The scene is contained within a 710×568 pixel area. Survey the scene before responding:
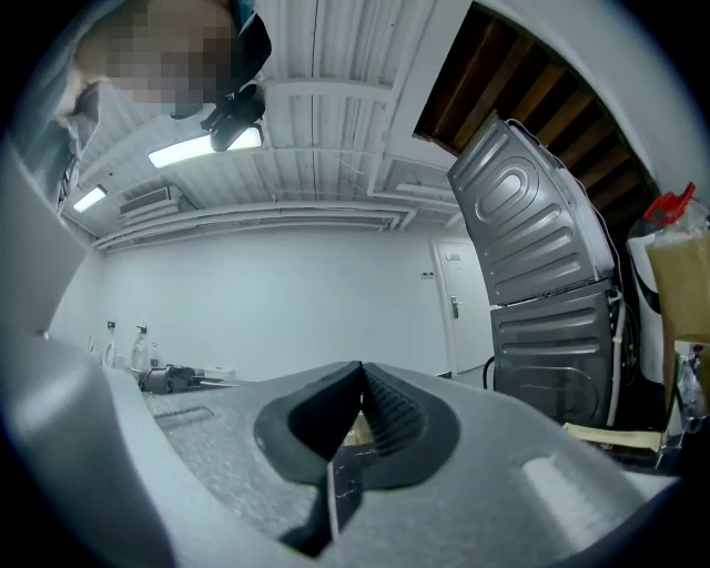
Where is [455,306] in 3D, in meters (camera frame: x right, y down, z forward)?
(1.526, 0.420, 2.419)

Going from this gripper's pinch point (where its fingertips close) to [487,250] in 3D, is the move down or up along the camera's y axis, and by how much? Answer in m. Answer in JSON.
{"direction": "up", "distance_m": 0.204}

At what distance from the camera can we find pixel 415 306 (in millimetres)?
2319

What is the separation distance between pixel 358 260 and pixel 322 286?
0.637 metres

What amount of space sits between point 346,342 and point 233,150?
2397 millimetres

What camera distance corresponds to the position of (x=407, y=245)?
8.435ft

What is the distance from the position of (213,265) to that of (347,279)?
1.955 m

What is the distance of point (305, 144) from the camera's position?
4.779 feet

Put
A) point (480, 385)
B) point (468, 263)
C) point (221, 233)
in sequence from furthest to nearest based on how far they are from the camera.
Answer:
point (468, 263) > point (221, 233) > point (480, 385)

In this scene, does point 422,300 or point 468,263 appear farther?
point 468,263

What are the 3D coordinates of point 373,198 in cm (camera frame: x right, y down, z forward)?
(20.0, -111.5, 213.9)

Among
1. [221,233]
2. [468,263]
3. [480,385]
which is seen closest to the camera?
[480,385]

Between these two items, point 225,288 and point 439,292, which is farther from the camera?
point 439,292

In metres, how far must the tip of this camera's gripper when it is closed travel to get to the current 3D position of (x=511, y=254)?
0.850

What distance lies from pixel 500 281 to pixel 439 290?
6.268 ft

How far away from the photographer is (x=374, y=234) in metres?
2.522

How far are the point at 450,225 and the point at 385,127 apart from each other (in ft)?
7.162

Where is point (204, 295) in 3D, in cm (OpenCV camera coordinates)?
(-211.4, 21.4, 182.9)

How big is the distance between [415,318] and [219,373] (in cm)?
257.2

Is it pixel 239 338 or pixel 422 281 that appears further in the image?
pixel 422 281

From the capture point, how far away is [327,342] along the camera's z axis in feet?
6.543

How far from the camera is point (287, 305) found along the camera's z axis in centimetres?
202.5

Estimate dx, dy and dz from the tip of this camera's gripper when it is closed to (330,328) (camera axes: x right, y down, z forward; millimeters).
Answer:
(-350, 559, 1935)

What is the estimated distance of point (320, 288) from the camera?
2.156 metres

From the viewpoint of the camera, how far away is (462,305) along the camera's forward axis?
8.021 ft

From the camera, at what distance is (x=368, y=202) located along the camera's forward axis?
207.8cm

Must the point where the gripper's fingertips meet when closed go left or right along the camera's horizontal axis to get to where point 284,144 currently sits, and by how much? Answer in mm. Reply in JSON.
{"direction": "left", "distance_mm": 774}
